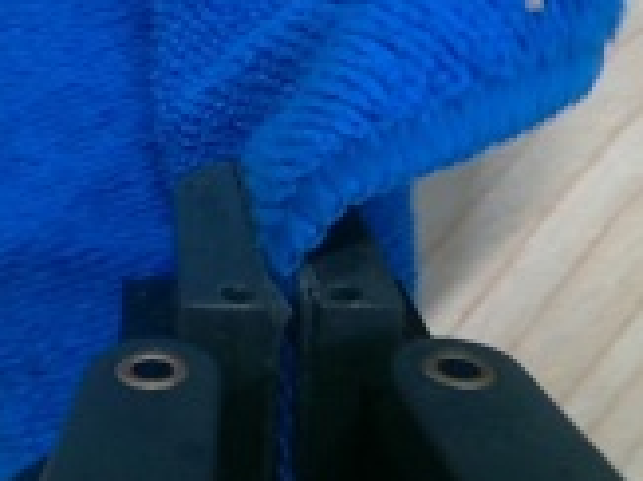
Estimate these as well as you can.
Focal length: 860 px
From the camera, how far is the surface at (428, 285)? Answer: 12.5 centimetres.
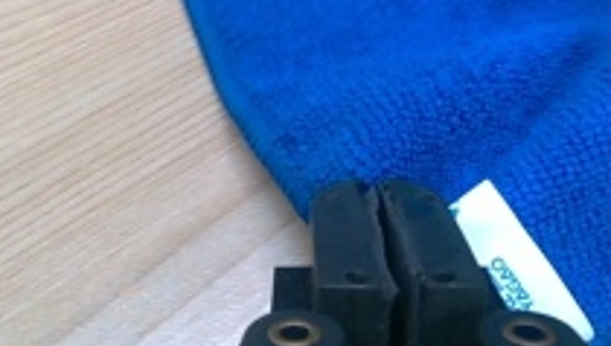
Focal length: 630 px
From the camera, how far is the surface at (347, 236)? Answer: 8.7 centimetres.
